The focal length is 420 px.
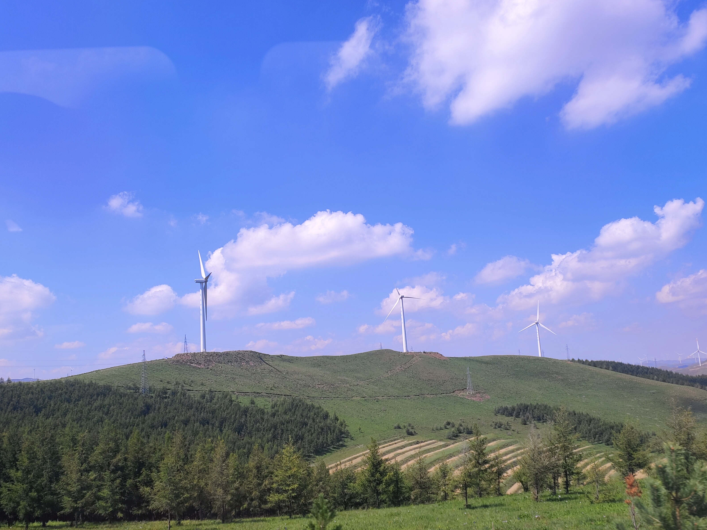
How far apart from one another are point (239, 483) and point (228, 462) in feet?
11.3

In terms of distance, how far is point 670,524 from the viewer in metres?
7.70

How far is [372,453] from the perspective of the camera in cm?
6366

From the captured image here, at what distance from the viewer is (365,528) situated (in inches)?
1117

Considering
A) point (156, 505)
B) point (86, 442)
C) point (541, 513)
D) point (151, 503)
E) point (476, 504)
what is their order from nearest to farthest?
point (541, 513)
point (476, 504)
point (156, 505)
point (151, 503)
point (86, 442)

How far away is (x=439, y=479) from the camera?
6546 cm

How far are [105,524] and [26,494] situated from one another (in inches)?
483

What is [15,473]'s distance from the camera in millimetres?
59724

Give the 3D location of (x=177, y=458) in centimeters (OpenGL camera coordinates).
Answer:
(-2631, -2929, -6016)

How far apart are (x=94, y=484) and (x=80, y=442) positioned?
1712 cm

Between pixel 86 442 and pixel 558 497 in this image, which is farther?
pixel 86 442

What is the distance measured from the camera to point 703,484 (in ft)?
25.0

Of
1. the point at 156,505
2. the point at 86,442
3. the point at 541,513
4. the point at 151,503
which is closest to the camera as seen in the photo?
the point at 541,513

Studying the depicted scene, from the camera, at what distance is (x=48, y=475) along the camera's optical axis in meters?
60.3

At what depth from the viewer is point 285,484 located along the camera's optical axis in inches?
2408

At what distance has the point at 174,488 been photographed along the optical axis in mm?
45498

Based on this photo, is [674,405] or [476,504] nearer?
[476,504]

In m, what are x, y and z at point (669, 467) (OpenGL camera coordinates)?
(5.95, -3.88, -7.86)

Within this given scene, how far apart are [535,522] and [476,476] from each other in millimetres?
21445

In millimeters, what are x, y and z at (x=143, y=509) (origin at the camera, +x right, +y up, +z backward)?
(-35220, -41295, -66567)

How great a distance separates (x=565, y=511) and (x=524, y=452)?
18.9 metres

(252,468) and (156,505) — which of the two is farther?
(252,468)

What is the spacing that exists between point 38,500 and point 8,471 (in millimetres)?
11236
